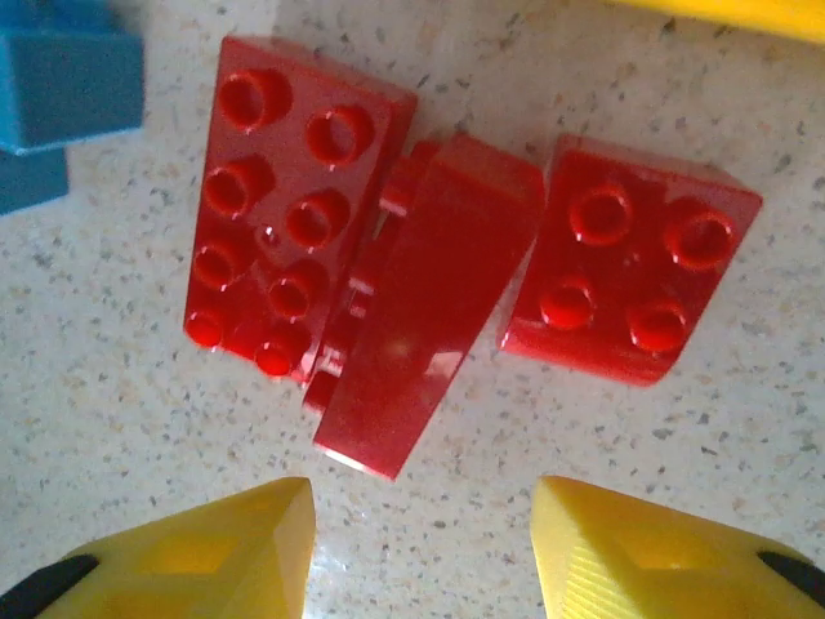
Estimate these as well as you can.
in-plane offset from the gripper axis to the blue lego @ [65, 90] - 2.5 in left, 2.7 in up.
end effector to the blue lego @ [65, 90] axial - 1.2 in.
